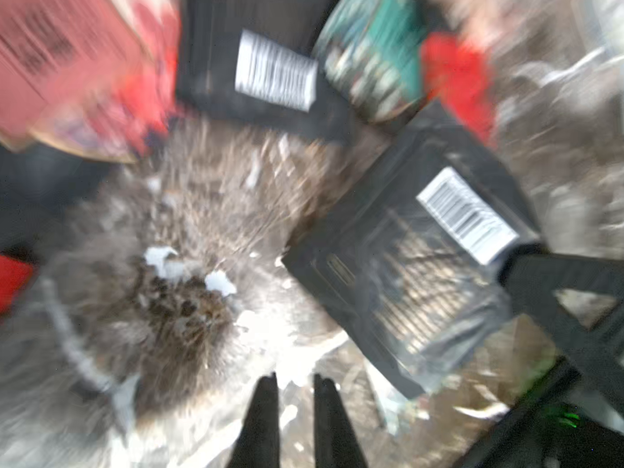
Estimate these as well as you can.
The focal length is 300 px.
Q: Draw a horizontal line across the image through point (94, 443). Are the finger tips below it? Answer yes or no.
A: No.
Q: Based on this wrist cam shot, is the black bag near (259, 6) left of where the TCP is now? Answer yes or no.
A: Yes
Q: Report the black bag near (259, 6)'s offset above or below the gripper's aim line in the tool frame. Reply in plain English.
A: The gripper's vertical error to the black bag near (259, 6), expressed in its own frame, is 10.5 centimeters up.
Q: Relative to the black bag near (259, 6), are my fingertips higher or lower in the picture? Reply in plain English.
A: The fingertips are lower in the picture.
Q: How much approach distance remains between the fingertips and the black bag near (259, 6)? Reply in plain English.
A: The forward offset of the black bag near (259, 6) from the gripper's fingertips along the tool axis is 8.1 centimeters.
